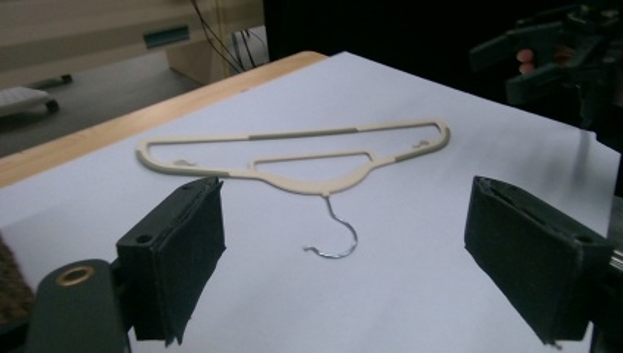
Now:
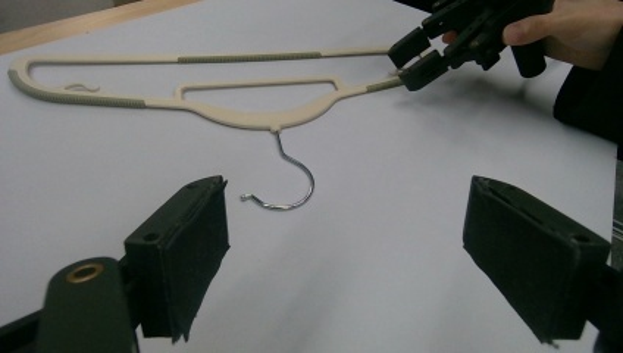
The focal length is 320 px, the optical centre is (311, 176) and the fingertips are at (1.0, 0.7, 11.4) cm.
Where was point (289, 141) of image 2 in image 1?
[338, 204]
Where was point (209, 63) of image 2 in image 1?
[272, 140]
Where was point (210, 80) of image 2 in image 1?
[274, 154]
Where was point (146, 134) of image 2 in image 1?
[232, 198]
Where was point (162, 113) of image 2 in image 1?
[241, 182]
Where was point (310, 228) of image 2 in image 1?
[355, 273]
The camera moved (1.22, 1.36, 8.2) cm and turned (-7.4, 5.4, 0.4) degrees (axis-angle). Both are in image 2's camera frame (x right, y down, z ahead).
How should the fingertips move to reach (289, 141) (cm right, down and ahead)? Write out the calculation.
Match in image 1: (338, 204)
Lens distortion: small
Without the rotation = (338, 204) rotated by (7.4, -5.4, -0.4) degrees = (308, 162)
Shift in y = 162 - 141 = 21 px
Pixels from centre = 162 - 176 = -14 px
Depth = (focal length * move down - pixels from centre * move ahead) / shift = (320 * 1.36 - (-14) * 8.2) / 21 = (435.2 - (-114.8)) / 21 = 550 / 21 = 26.2 cm
Right of the camera = (x - centre x) * depth / focal length = (289 - 311) * 26.2 / 320 = -1.8 cm
Down from the camera = (y - centre y) * depth / focal length = (141 - 176) * 26.2 / 320 = -2.9 cm
Offset = (right, down, depth) - fingertips = (-1.8, -2.9, 26.2) - (1.0, 0.7, 11.4) = (-2.8, -3.6, 14.8) cm
Between the fingers? no
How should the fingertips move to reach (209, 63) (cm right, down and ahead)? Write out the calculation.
Match in image 1: (272, 140)
Lens distortion: small
Without the rotation = (272, 140) rotated by (7.4, -5.4, -0.4) degrees = (239, 97)
Shift in y = 97 - 63 = 34 px
Pixels from centre = 97 - 176 = -79 px
Depth = (focal length * move down - pixels from centre * move ahead) / shift = (320 * 1.36 - (-79) * 8.2) / 34 = (435.2 - (-647.8)) / 34 = 1083 / 34 = 31.9 cm
Right of the camera ~ -10.3 cm
Down from the camera ~ -11.3 cm
Offset = (right, down, depth) - fingertips = (-10.3, -11.3, 31.9) - (1.0, 0.7, 11.4) = (-11.3, -12.0, 20.5) cm
Between the fingers? no
